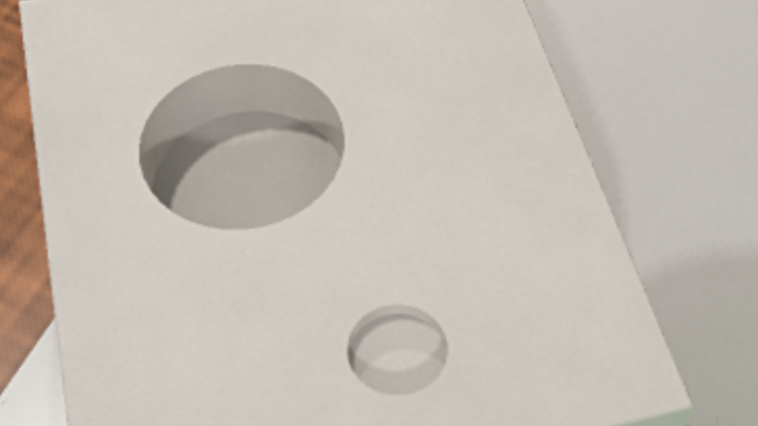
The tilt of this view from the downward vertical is 33 degrees.
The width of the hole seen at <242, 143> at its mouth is 5.1cm.
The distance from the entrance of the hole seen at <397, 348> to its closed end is 0.4cm.
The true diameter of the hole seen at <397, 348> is 2.3cm.
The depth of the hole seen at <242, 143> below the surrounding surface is 2.0cm.
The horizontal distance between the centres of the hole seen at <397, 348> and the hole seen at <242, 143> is 6.9cm.
